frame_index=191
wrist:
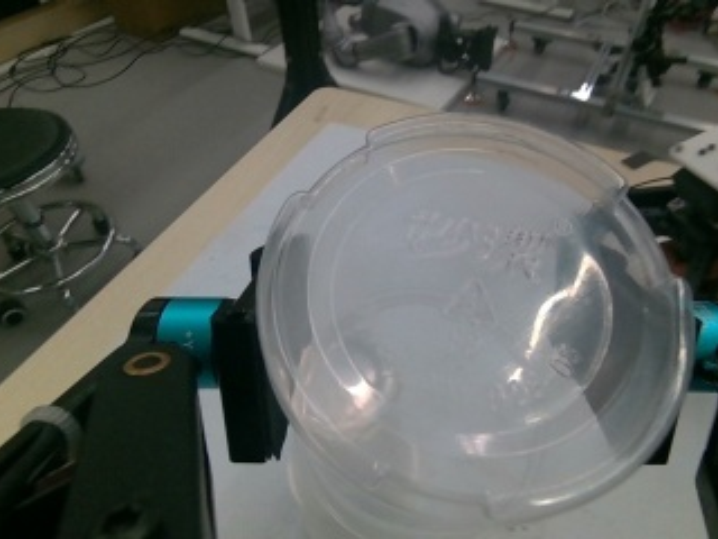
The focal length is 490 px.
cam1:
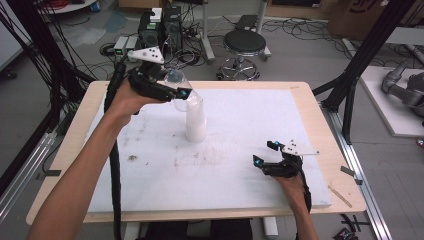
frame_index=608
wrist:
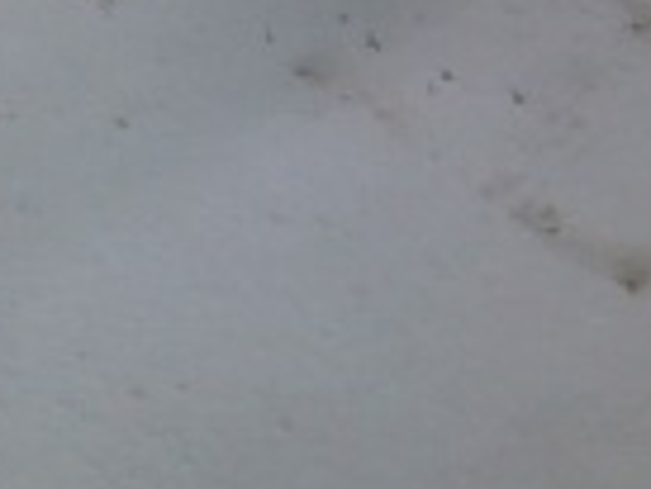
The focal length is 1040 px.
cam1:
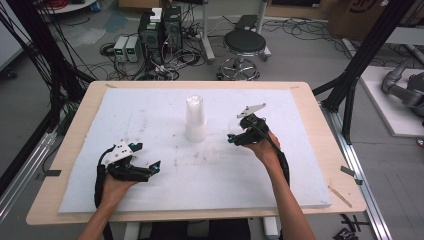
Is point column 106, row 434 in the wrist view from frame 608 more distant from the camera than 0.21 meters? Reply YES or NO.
NO
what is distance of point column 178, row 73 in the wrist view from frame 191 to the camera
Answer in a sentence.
Point column 178, row 73 in the wrist view from frame 191 has a depth from the camera of 2.07 meters.
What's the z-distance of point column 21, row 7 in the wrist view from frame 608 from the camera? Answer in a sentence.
The distance between the camera and point column 21, row 7 in the wrist view from frame 608 comes out to 0.20 meters.
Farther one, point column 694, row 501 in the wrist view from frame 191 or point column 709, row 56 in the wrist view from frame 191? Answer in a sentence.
Between point column 694, row 501 in the wrist view from frame 191 and point column 709, row 56 in the wrist view from frame 191, the greater distance from the camera belongs to point column 709, row 56 in the wrist view from frame 191.
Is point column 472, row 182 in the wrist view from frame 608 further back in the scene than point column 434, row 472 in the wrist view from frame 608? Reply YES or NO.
YES
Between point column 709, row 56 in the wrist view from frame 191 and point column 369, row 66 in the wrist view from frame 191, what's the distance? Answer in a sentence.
The straight-line distance between point column 709, row 56 in the wrist view from frame 191 and point column 369, row 66 in the wrist view from frame 191 is 1.43 meters.
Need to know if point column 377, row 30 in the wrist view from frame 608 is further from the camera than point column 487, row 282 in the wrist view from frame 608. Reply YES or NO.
YES
